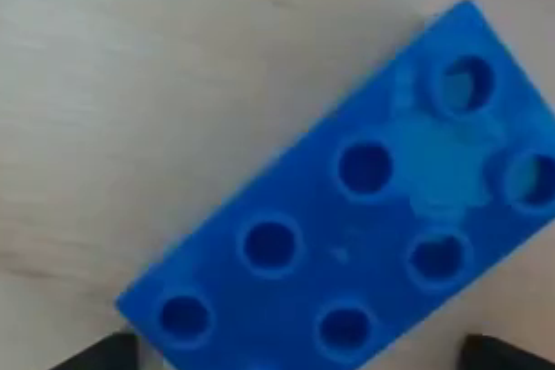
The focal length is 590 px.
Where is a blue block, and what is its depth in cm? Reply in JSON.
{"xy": [438, 169], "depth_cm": 8.4}
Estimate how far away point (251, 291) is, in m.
0.089
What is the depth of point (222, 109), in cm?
10.0
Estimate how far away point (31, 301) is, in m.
0.110
